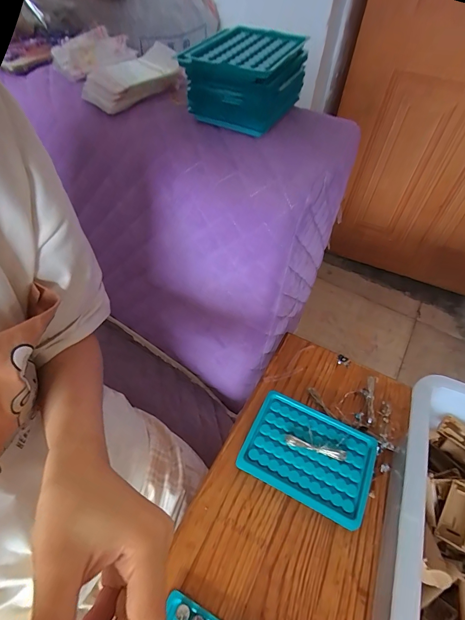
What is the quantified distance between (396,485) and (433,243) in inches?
43.16

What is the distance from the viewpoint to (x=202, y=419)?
51.6 centimetres

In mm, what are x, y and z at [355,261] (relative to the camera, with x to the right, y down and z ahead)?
(512, -200, 1390)

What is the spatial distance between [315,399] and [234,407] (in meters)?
0.17

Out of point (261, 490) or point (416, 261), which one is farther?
point (416, 261)

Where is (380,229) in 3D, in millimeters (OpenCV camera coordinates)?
(575, -314, 1293)

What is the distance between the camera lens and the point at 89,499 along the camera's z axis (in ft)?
0.60

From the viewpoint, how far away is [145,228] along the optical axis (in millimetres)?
430

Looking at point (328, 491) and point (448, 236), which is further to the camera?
point (448, 236)

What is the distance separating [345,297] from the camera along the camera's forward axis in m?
1.29

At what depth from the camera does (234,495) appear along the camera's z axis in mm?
348

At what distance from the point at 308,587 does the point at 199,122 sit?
1.595ft

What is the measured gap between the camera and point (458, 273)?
47.87 inches

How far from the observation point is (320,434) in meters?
0.38

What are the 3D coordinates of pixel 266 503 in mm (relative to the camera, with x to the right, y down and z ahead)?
(35, 200, 344)

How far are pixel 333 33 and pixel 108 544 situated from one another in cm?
114.7

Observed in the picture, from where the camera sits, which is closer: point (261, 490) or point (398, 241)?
point (261, 490)

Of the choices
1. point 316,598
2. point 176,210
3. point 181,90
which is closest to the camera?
point 316,598

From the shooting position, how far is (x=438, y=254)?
1221mm

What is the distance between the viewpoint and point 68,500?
0.18m

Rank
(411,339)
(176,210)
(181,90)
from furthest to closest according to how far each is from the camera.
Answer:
(411,339) → (181,90) → (176,210)

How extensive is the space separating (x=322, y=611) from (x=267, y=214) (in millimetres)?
368

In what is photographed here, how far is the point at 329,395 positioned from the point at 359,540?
15.3 centimetres
